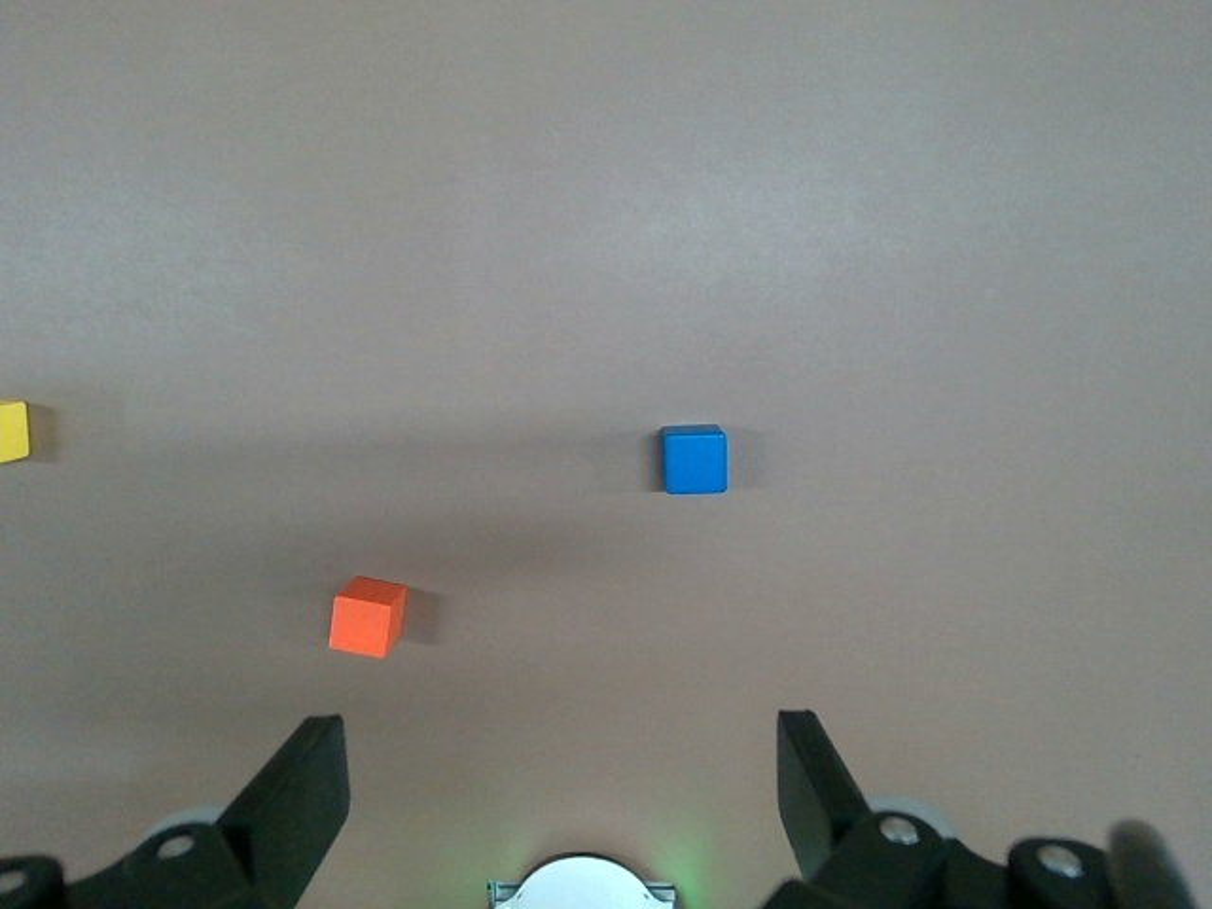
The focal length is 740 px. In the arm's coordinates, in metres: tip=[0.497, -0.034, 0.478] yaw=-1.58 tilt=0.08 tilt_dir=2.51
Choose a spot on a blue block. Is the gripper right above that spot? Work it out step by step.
Blue block: at (695, 449)
Going straight down, the gripper lands at: (619, 424)
Offset right in the picture ≈ 0.062 m
Offset up in the picture ≈ -0.014 m
Picture right, in the arm's axes = (cos(yaw), sin(yaw)) = (cos(-1.58), sin(-1.58)) = (-0.009, -1.000)
Picture up, in the arm's axes = (-sin(yaw), cos(yaw)) = (1.000, -0.009)
Move = offset right × picture right + offset up × picture up = 0.062 × (-0.009, -1.000) + (-0.014) × (1.000, -0.009) = (-0.015, -0.062) m
Goal = tip + move = (0.497, -0.034) + (-0.015, -0.062) = (0.482, -0.096) m
Length of the move = √((-0.015)² + (-0.062)²) = 0.064 m
Lined up (within 0.02 m)? 0.064 ≥ 0.02, so no
